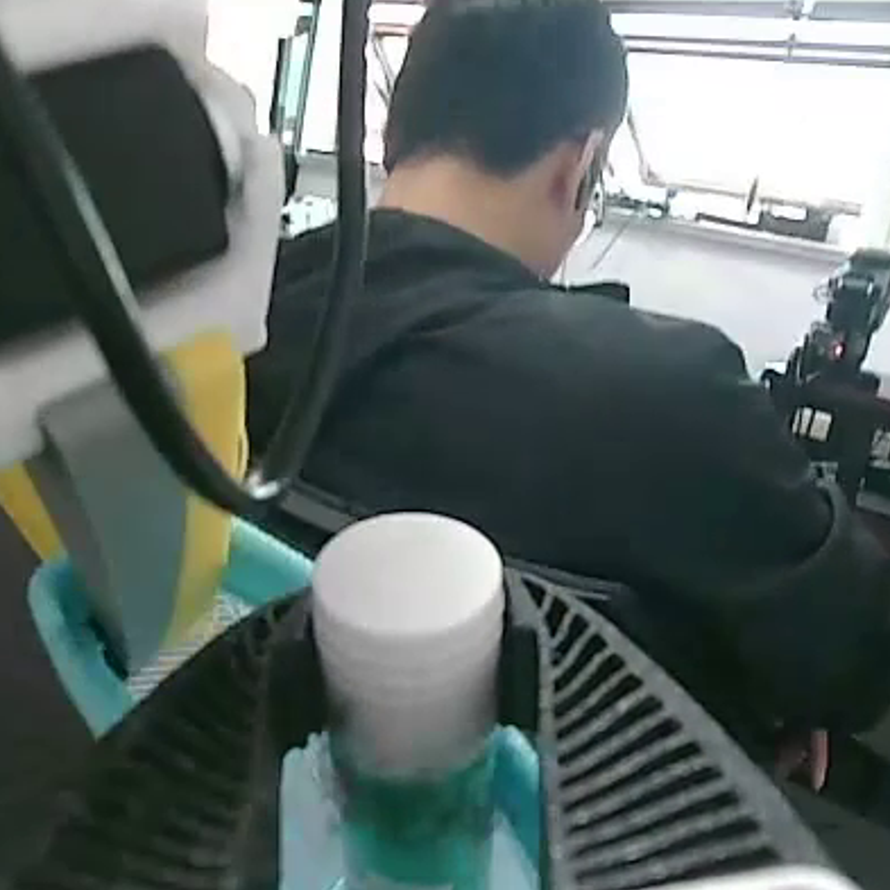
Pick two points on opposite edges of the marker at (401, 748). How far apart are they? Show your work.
True size ~ 2.0 cm
Edge pixels: (331, 748), (492, 748)
Size in the image = 492 - 331 = 161 px
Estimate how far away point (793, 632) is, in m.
0.61
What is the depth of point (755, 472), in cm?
61.3
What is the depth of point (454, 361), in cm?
63.6
